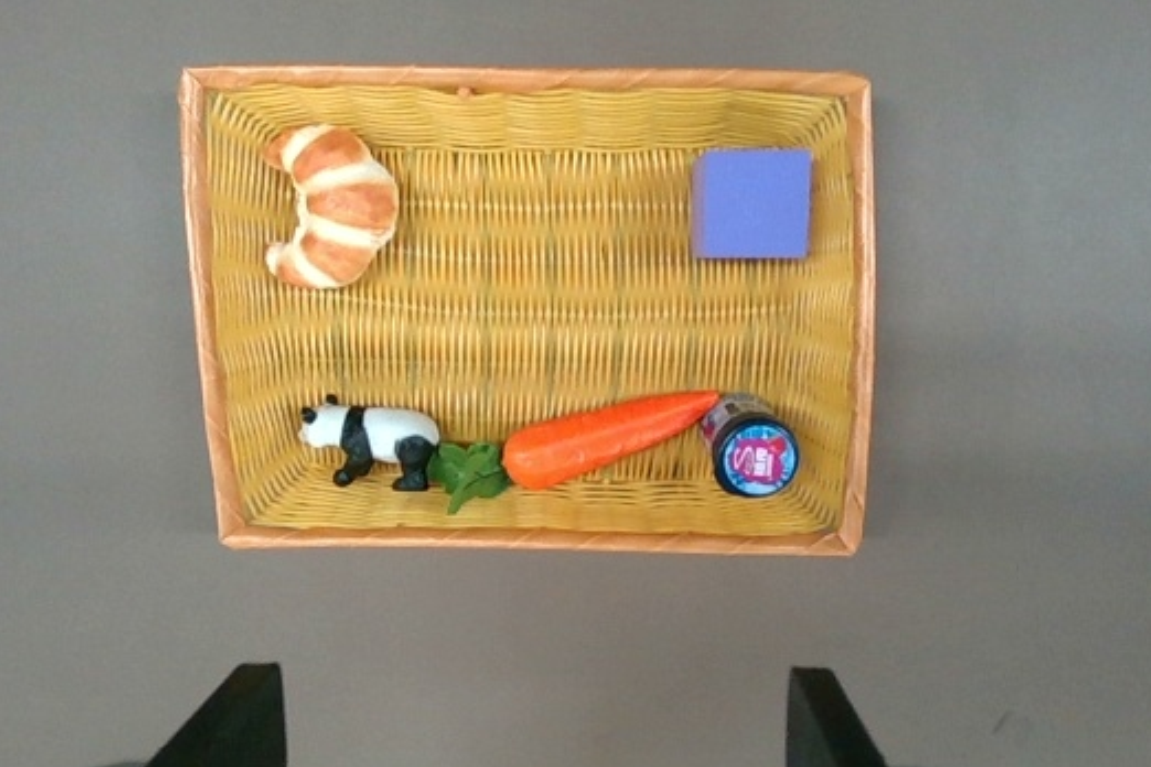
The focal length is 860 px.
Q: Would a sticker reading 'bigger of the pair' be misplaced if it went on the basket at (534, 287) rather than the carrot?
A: no
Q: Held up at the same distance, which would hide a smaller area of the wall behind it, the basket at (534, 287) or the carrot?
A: the carrot
